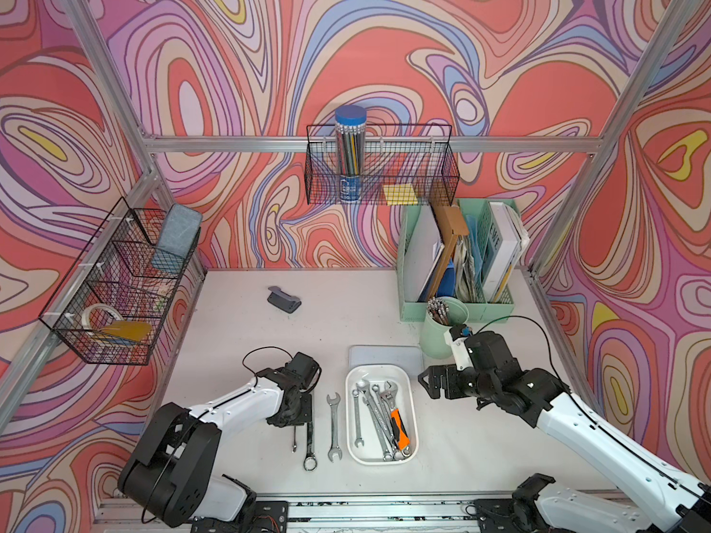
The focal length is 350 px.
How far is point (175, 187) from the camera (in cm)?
100.8
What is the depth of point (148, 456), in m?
0.446
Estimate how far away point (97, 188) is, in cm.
76.9
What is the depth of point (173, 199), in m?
1.030
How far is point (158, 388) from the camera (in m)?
0.999
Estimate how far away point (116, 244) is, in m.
0.771
